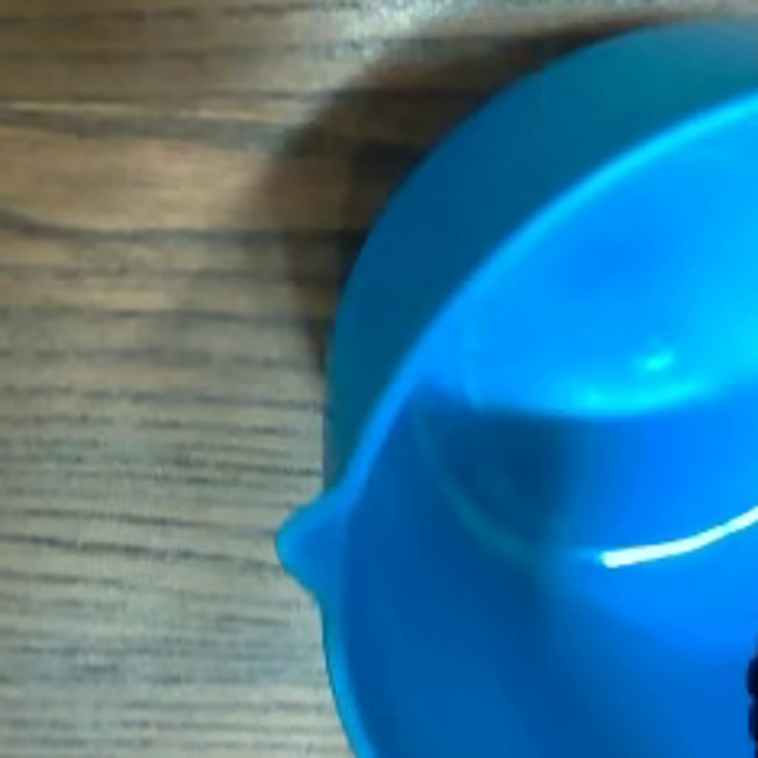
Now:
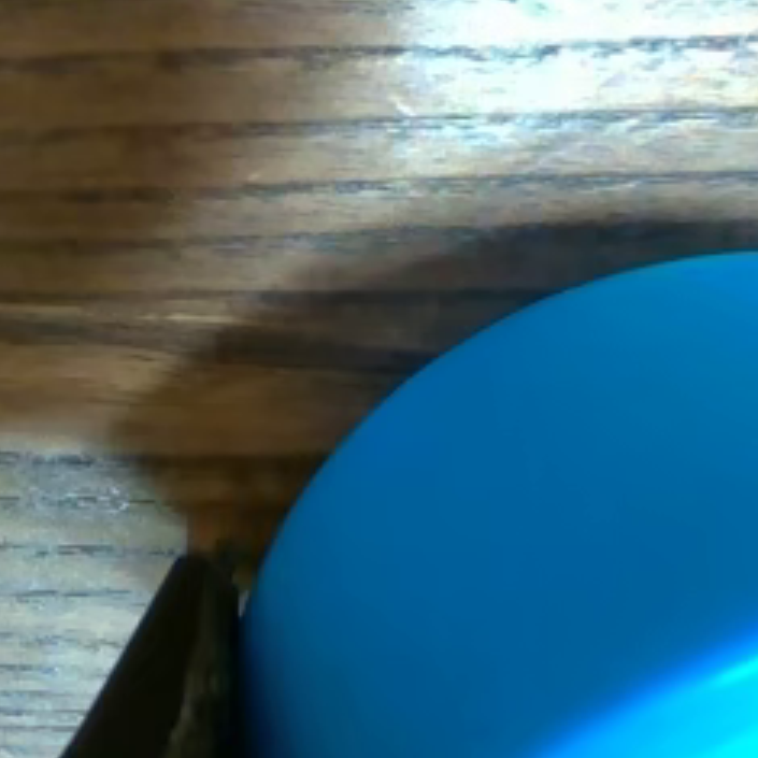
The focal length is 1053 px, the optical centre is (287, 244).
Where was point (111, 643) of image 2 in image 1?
[148, 395]
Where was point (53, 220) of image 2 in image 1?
[110, 35]
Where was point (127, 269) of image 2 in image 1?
[166, 74]
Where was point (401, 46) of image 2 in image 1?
out of view
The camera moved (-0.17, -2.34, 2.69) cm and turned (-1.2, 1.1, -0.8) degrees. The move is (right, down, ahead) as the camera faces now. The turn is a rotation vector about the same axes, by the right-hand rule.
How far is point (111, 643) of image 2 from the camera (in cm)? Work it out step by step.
In image 1: (148, 395)
Lens distortion: small
With the camera's turn undone = (148, 395) rotated by (1.2, -1.1, 0.8) degrees = (126, 371)
Parallax in y = 371 - 643 = -272 px
Pixels from centre = 371 - 244 = 127 px
Depth = (focal length * move down - pixels from centre * move ahead) / parallax = (1053 * (-2.34) - 127 * 2.69) / (-272) = (-2464.02 - 341.63) / (-272) = -2805.65 / (-272) = 10.3 cm
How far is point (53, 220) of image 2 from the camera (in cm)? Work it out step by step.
In image 1: (110, 35)
Lens distortion: small
With the camera's turn undone = (110, 35) rotated by (1.2, -1.1, 0.8) degrees = (91, 9)
Parallax in y = 9 - 220 = -211 px
Pixels from centre = 9 - 244 = -235 px
Depth = (focal length * move down - pixels from centre * move ahead) / parallax = (1053 * (-2.34) - (-235) * 2.69) / (-211) = (-2464.02 - (-632.15)) / (-211) = -1831.87 / (-211) = 8.7 cm
